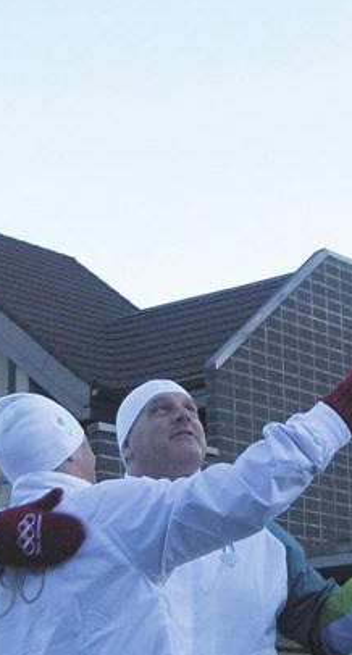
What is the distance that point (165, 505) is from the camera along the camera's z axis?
3.72 meters

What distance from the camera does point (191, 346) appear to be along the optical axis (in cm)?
2389

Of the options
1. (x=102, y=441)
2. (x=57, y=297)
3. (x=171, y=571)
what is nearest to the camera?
(x=171, y=571)

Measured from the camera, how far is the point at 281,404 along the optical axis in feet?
77.5

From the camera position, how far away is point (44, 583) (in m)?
3.84

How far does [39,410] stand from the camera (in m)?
4.17

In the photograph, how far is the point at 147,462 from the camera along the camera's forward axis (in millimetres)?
4456

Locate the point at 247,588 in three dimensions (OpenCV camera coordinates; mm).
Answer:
(178, 646, 4303)

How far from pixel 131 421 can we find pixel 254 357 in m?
18.8

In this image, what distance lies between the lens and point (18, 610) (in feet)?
12.8

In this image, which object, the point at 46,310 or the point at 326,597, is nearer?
the point at 326,597

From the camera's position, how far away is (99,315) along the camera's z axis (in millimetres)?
26487

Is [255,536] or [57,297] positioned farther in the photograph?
[57,297]

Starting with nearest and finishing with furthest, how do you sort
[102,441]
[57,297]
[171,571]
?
[171,571] < [102,441] < [57,297]

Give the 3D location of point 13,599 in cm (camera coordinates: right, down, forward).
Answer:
(-37, 62, 393)

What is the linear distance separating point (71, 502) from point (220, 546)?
369 millimetres

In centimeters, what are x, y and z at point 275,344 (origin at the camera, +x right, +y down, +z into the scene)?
(135, 23, 2380)

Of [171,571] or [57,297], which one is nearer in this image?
[171,571]

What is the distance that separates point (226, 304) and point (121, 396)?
327 centimetres

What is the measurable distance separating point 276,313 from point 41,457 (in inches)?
787

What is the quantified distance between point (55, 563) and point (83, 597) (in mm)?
103

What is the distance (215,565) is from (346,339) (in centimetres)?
2105

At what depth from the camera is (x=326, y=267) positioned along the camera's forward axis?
82.6 ft
